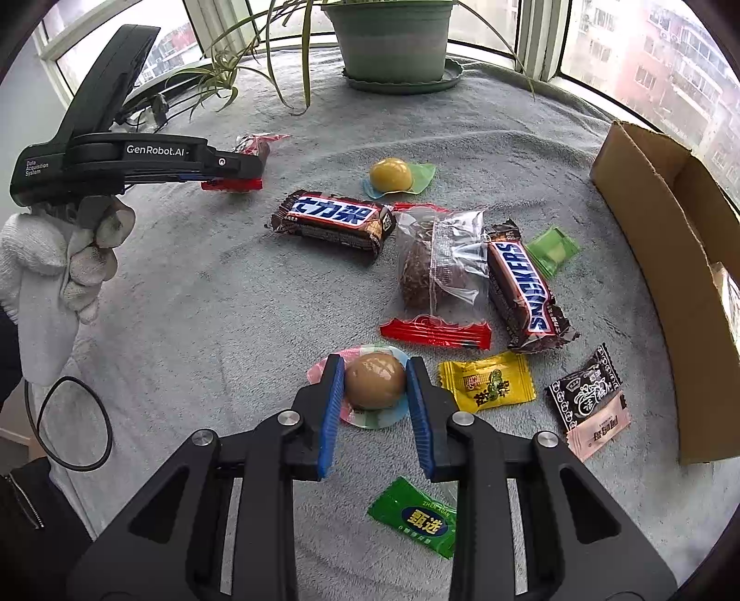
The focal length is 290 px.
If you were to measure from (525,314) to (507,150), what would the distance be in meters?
0.157

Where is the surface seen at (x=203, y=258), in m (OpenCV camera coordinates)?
(-0.120, -0.025, 0.178)

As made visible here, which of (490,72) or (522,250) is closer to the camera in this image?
(522,250)

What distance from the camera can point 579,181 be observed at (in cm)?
17.7

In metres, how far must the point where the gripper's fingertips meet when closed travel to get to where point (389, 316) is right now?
0.030

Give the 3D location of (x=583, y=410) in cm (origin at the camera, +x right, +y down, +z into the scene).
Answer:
(10.7, 6.0, 10.5)

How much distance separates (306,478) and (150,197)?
32.5cm

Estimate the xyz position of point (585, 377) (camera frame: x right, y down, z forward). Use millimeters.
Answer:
(109, 43, 110)

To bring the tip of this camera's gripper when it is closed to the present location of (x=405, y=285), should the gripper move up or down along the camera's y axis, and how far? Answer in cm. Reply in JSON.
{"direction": "up", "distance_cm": 4.0}

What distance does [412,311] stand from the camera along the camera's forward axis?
137 mm

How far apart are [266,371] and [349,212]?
9.7 cm

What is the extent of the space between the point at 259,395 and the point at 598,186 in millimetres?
285

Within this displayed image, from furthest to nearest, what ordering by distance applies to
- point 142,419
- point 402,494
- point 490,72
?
point 490,72 > point 142,419 > point 402,494

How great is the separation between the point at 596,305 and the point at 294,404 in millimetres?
169

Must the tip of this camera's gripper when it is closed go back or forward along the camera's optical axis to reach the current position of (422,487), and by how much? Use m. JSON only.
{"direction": "back", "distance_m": 0.024}

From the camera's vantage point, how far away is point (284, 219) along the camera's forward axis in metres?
0.162

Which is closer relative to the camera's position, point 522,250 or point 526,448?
point 526,448

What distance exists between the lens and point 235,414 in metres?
0.128

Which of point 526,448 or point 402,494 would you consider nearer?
point 526,448

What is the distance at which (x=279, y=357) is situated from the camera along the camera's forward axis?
5.54 inches

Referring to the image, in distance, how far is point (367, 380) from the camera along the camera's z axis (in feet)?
0.374

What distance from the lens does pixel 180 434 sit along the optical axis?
12.3 cm

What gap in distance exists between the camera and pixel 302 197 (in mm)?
167

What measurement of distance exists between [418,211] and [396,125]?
129 mm

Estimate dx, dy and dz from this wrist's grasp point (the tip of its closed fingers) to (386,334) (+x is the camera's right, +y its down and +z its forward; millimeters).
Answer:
(6, -16, 9)

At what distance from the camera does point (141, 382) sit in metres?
0.139

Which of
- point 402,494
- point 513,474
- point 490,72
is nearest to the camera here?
point 513,474
